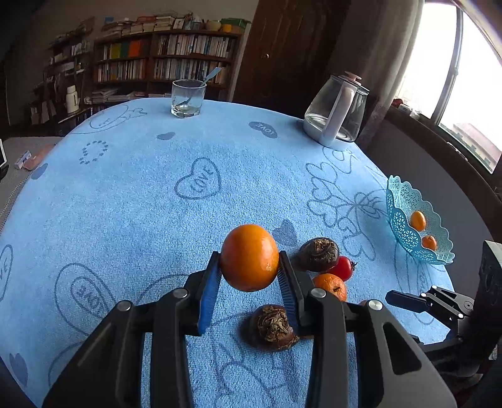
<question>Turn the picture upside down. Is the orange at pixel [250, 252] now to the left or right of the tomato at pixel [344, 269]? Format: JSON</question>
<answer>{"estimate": "right"}</answer>
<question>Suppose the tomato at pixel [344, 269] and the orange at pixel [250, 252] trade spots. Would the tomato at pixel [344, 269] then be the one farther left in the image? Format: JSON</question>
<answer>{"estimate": "yes"}</answer>
